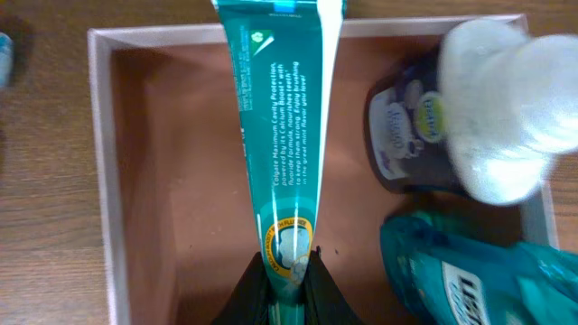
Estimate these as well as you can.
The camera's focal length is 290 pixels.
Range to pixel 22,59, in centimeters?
19.3 cm
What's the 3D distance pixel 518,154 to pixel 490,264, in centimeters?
4.6 cm
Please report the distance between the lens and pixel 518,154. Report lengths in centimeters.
11.4 cm
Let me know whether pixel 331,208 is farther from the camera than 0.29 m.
No
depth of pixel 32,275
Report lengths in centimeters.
18.7 cm
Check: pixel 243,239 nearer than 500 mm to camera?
Yes
